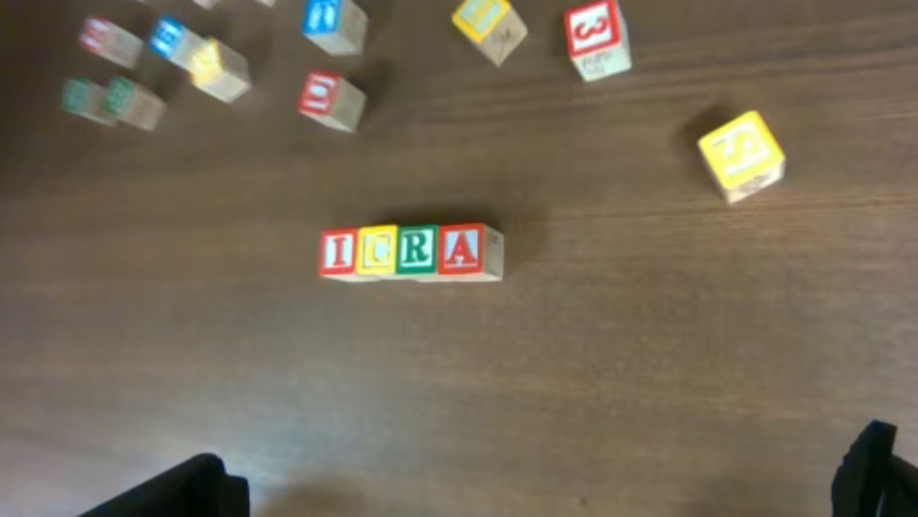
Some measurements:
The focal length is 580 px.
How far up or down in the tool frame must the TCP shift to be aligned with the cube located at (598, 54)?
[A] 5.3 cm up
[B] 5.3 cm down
A
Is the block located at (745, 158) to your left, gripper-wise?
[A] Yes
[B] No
B
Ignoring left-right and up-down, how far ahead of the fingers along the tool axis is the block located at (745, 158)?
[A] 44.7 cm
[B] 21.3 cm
B
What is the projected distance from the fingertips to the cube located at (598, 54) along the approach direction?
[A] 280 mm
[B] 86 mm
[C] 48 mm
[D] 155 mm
A
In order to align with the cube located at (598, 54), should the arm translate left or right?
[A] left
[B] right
B
